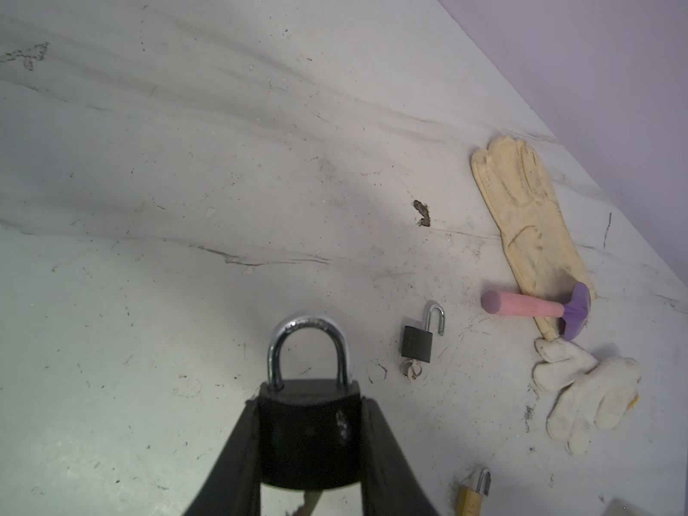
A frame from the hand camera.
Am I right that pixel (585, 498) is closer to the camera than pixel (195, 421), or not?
No
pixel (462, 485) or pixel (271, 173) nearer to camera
Looks like pixel (271, 173).
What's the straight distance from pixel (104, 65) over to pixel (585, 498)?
Looks like 66.2 cm.
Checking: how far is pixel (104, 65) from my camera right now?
I'd estimate 21.1 cm.
